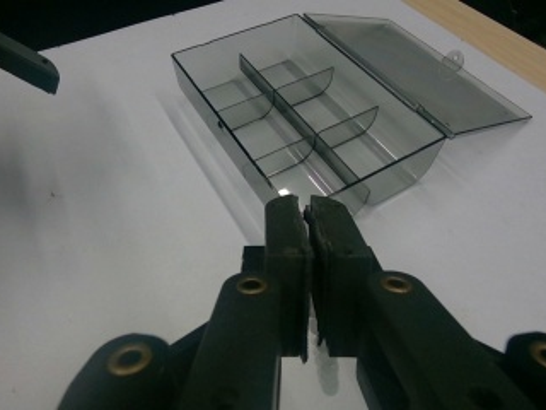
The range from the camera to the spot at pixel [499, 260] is 24 centimeters.
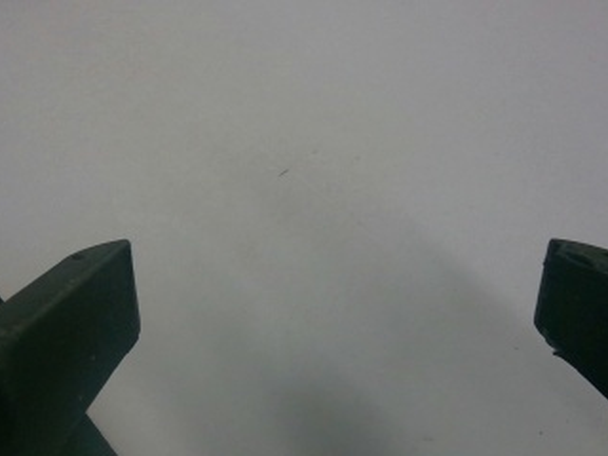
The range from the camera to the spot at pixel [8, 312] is 6 centimeters.
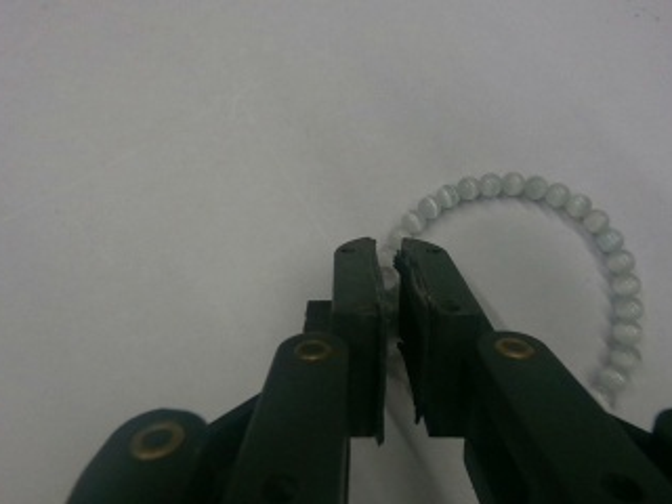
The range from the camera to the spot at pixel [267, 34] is 14 centimeters.
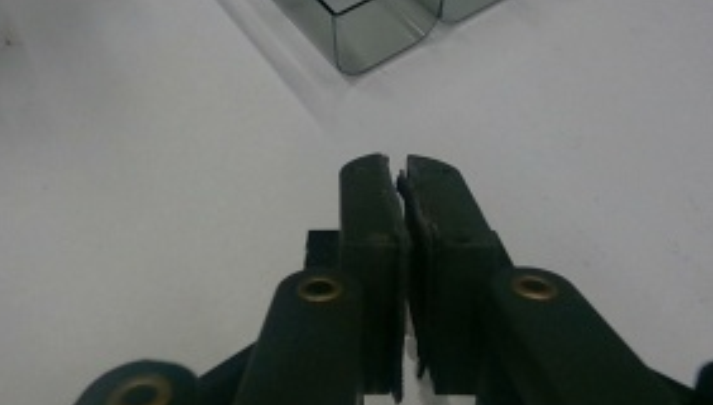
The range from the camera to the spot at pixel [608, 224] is 22 centimeters.
